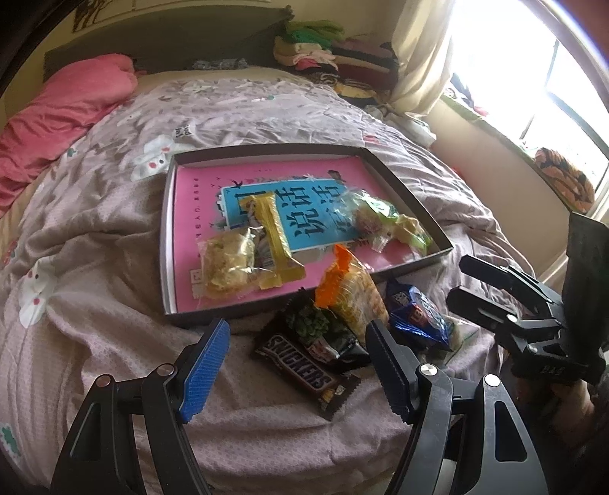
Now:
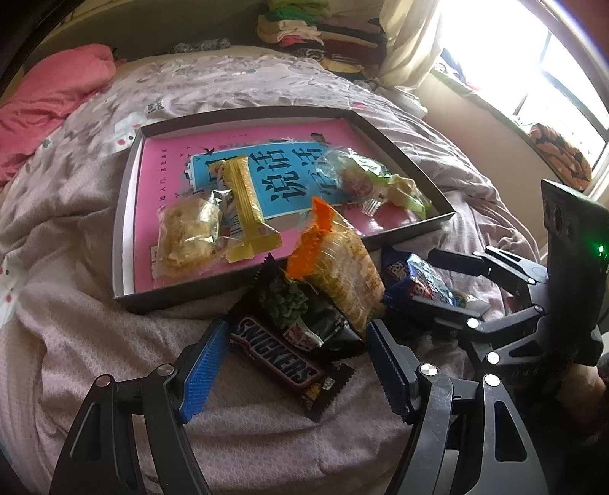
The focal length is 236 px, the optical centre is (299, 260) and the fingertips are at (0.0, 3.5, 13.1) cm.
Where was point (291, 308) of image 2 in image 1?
[315, 328]
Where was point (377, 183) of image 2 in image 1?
[385, 223]
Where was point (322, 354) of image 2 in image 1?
[336, 366]
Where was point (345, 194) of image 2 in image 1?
[358, 232]
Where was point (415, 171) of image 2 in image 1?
[419, 210]
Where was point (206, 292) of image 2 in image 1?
[244, 313]
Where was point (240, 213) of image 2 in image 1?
[272, 248]
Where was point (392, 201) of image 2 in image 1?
[398, 238]
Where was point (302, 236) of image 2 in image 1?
[326, 273]
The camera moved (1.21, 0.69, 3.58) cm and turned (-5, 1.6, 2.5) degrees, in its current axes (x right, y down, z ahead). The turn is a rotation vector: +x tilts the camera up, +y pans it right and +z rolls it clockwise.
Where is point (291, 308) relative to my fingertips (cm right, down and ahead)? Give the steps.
In image 1: (315, 328)
Lens distortion: small
Without the rotation = (315, 328) rotated by (5, -1.6, -2.5) degrees = (311, 306)
Shift in x = 311 - 291 = 20 px
Pixels from centre = 311 - 299 = 12 px
Depth = (focal length · move right - pixels from centre · move ahead) / shift = (236 · 1.21 - 12 · 3.58) / 20 = (285.56 - 42.96) / 20 = 242.6 / 20 = 12.1 cm
Right of the camera = (x - centre x) · depth / focal length = (291 - 299) · 12.1 / 236 = -0.4 cm
Down from the camera = (y - centre y) · depth / focal length = (308 - 260) · 12.1 / 236 = 2.5 cm
From the fingertips = (right, down, depth) - fingertips = (-0.4, 2.5, 12.1) - (0.0, 3.5, 13.1) = (-0.4, -1.0, -1.0) cm
Would closing now pinch that exact spot? maybe
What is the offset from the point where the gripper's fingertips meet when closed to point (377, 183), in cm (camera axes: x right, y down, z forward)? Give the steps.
In image 1: (385, 223)
Lens distortion: too large to triangulate
Depth ≈ 20.3 cm
Right of the camera ≈ 7.2 cm
Down from the camera ≈ -7.2 cm
From the fingertips = (right, down, depth) - fingertips = (7.2, -7.2, 20.3) - (0.0, 3.5, 13.1) = (7.2, -10.7, 7.2) cm
Would closing now pinch that exact spot? no
